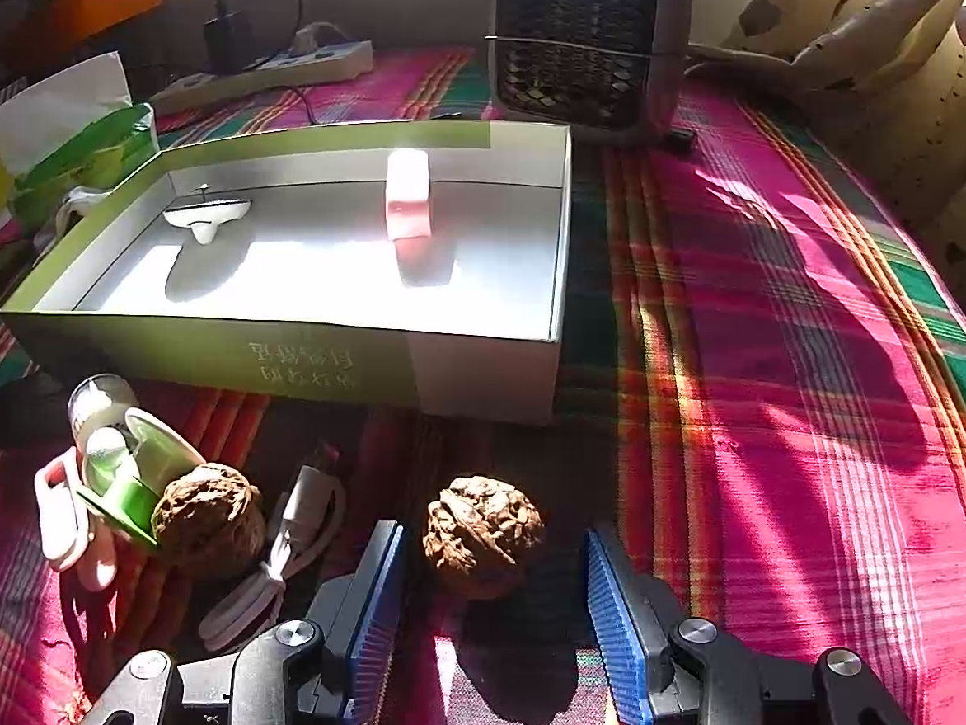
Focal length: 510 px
Operator: Distance of the plaid cloth near (x=793, y=429) relative to the box near (x=303, y=302)?
Robot: 7.2 inches or so.
Operator: Looking at this photo, what's the depth of the plaid cloth near (x=793, y=429)?
Robot: The camera is 5.8 inches from the plaid cloth near (x=793, y=429).
Operator: Tell me the width of the walnut near (x=482, y=529) in the real world.
Robot: 1.0 inches wide.
